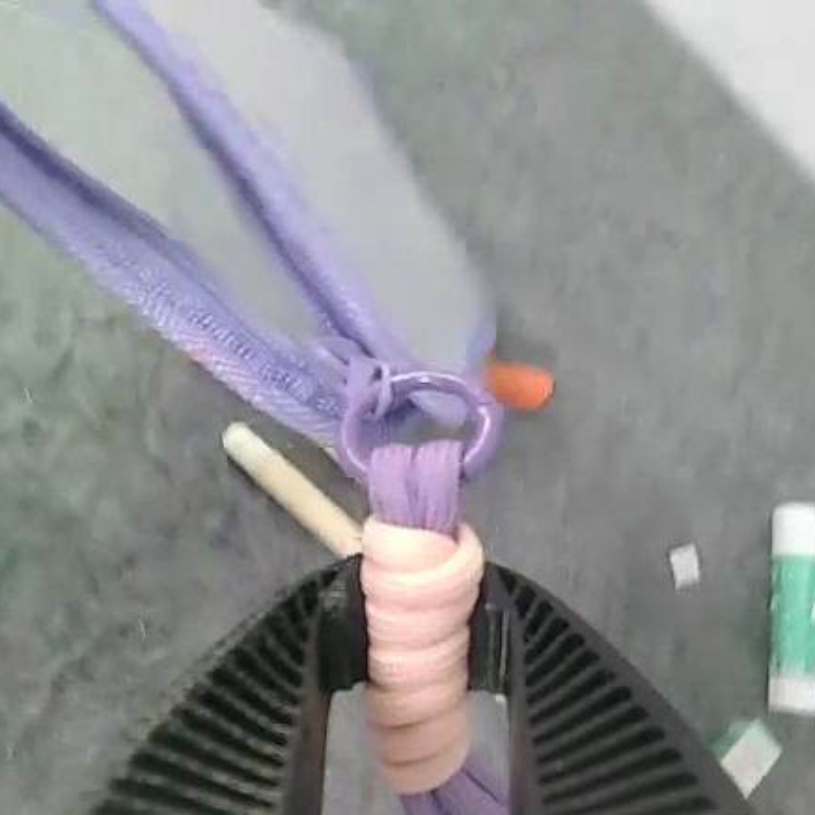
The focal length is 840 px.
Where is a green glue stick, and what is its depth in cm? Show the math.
Pixel: (795, 607)
Edge pixels: (795, 713), (797, 504)
Size in the image = √((797 − 795)² + (713 − 504)²) = 209 px
True size ≈ 8.4 cm
Distance from the camera = focal length × true size / size in the image = 840 × 8.4 / 209 = 33.8 cm
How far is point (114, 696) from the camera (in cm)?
28.7
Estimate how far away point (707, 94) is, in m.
0.42
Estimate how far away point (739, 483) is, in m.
0.37
